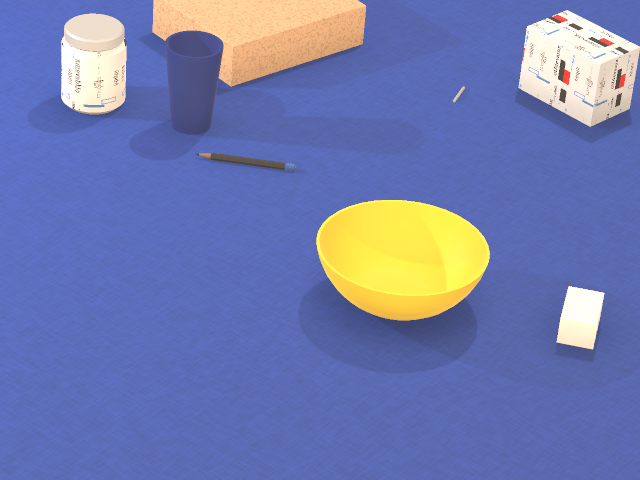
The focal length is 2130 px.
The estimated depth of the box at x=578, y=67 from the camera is two hundred forty-eight centimetres.
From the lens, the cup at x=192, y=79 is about two hundred thirty-seven centimetres away.
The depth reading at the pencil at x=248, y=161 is two hundred thirty-six centimetres.
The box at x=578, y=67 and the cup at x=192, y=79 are forty-six centimetres apart.
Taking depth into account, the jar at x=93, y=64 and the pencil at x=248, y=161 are twenty-one centimetres apart.
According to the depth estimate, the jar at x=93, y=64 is two hundred forty centimetres from the camera.
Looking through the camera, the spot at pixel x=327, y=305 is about two hundred fifteen centimetres away.
